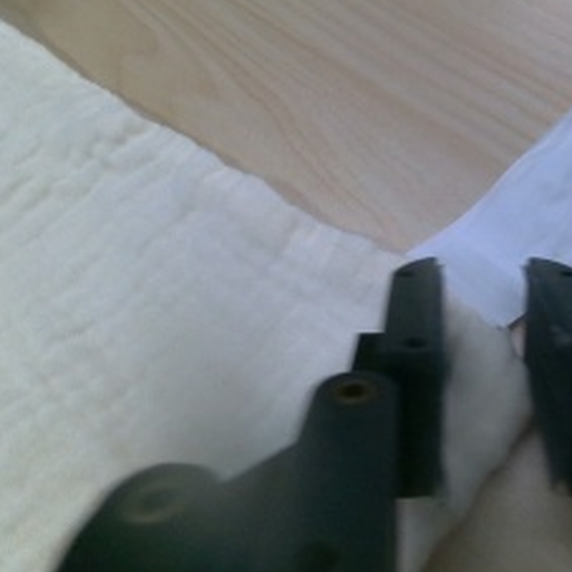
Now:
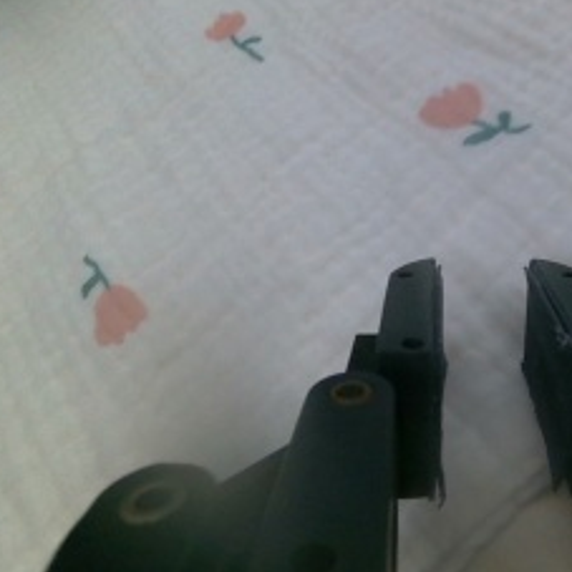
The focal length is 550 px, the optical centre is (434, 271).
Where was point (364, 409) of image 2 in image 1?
on the gripper
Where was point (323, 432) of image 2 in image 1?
on the gripper
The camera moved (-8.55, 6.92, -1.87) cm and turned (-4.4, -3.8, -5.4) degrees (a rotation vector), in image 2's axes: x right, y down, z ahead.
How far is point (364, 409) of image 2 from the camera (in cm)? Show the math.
Same point in image 1: it moves with the camera, so can't triangulate
Estimated depth ~ 6.5 cm
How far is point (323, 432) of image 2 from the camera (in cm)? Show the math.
Same point in image 1: it moves with the camera, so can't triangulate
Estimated depth ~ 6.1 cm
